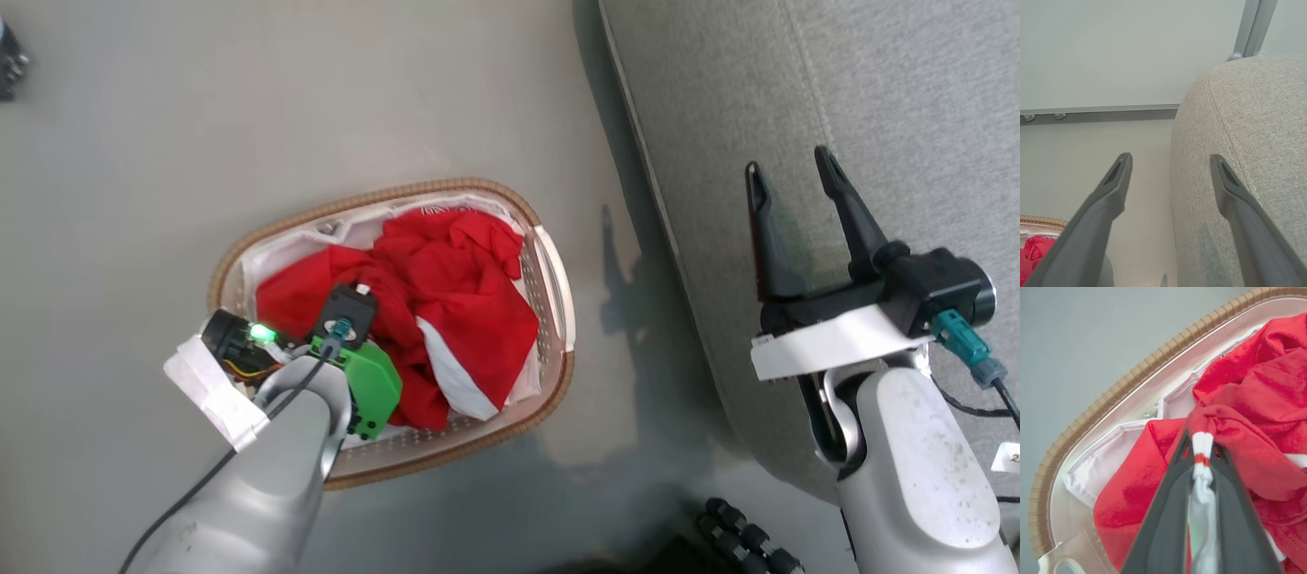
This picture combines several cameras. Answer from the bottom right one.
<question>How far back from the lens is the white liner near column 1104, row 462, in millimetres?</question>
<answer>approx. 176 millimetres</answer>
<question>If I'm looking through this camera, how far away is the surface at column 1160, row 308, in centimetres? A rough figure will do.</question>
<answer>approx. 34 centimetres</answer>
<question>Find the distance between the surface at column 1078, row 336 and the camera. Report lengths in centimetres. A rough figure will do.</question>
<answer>approx. 36 centimetres</answer>
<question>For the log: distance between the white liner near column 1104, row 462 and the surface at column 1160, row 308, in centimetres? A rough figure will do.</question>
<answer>approx. 29 centimetres</answer>
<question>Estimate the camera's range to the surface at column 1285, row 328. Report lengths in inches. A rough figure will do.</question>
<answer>approx. 6 inches</answer>
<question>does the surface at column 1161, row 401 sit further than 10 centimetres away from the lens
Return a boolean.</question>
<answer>true</answer>
